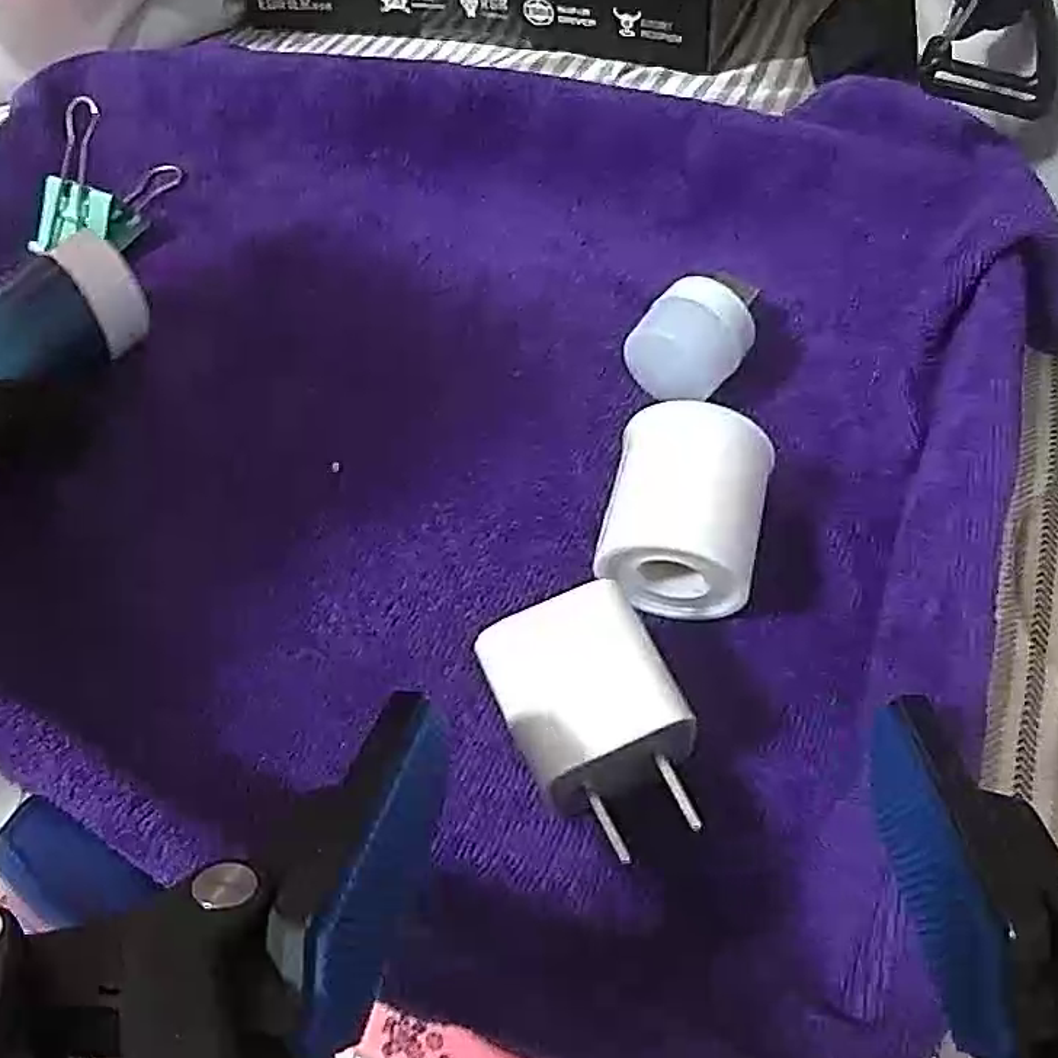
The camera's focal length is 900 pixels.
The true length of the white roll @ (693, 475), not its pixel size, is 4.1 cm.
Width-wise, the white roll @ (693, 475) comes in at 2.7 cm.
Looking through the camera, the white roll @ (693, 475) is about 15.8 cm away.
